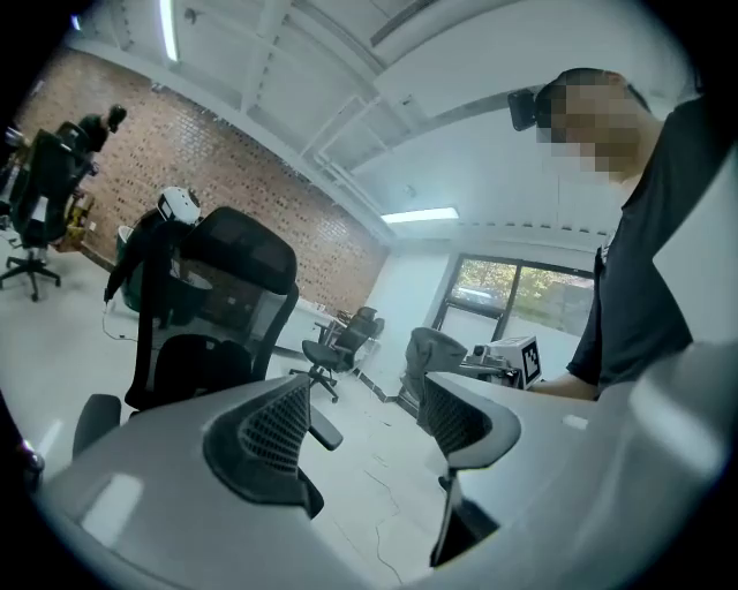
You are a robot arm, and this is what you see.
[request] I want to know how far the point at (362, 141) is from the camera.
[reply] I'd say 1.77 m.
[request] Say how far the cloth at pixel (441, 346) is from the point at (321, 165).
[reply] 3.00 m
[request] How far off is the cloth at pixel (441, 346) from whoever took this picture?
[reply] Estimated at 0.19 m.
